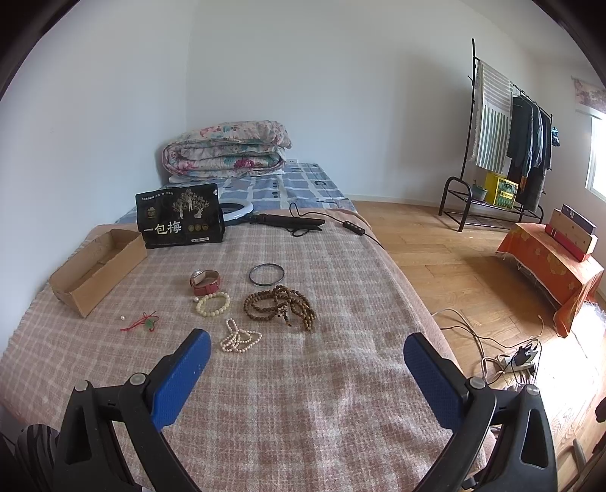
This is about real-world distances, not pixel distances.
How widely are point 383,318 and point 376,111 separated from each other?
1.757 meters

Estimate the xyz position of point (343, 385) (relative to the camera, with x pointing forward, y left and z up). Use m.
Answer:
(0.266, -0.049, -0.156)

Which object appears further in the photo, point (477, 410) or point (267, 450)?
point (267, 450)

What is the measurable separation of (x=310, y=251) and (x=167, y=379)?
0.484 m

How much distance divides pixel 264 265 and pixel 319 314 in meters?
0.173

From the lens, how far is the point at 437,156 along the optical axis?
1707 millimetres

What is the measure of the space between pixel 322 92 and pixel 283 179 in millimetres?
874

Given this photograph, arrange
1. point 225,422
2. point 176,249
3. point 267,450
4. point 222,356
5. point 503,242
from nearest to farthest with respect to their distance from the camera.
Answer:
point 267,450
point 225,422
point 222,356
point 176,249
point 503,242

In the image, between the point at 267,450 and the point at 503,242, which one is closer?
the point at 267,450

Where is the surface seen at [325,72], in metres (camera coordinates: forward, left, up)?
(1.289, -0.153, 1.408)

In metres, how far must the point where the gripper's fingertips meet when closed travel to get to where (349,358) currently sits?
0.195

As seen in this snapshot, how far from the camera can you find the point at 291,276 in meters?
0.459

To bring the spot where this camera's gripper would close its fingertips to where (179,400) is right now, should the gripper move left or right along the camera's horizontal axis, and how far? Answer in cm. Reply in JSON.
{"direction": "left", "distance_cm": 5.0}

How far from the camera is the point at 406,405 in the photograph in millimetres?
238

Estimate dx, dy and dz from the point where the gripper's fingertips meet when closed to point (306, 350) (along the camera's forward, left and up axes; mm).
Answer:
(189, -1, -89)

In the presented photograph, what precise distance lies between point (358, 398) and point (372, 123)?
6.129 feet

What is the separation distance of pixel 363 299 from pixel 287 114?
1578mm

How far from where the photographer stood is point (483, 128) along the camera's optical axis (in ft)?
3.876

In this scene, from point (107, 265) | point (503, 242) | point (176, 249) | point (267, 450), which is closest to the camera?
point (267, 450)

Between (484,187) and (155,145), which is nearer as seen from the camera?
(155,145)

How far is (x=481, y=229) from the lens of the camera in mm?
1635

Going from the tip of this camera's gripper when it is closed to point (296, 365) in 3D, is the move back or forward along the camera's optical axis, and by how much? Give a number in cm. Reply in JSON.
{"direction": "forward", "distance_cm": 16.1}

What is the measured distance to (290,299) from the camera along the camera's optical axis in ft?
1.220

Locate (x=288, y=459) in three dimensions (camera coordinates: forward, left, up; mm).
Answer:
(186, 18, -213)

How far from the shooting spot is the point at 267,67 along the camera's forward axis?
122.4 centimetres

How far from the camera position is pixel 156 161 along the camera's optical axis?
3.479 feet

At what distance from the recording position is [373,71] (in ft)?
4.240
